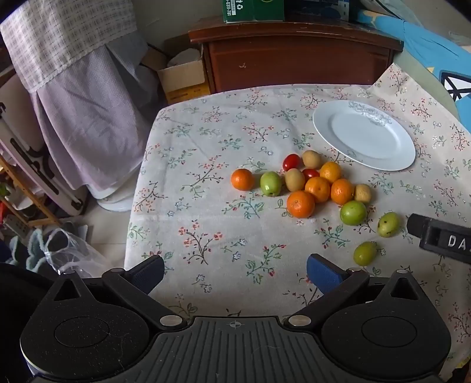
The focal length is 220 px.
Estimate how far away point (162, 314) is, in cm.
6.5
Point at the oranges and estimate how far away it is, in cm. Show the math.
Location: (318, 188)
Opposite edges: (309, 178), (328, 199)
Apparent span = √((328 − 309)² + (199 − 178)²) = 28 px
Real span ≈ 3.4 cm
Depth = focal length × real span ÷ apparent span = 220 × 3.4 ÷ 28 = 26.7 cm
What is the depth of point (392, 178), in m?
0.273
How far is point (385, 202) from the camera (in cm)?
25.4
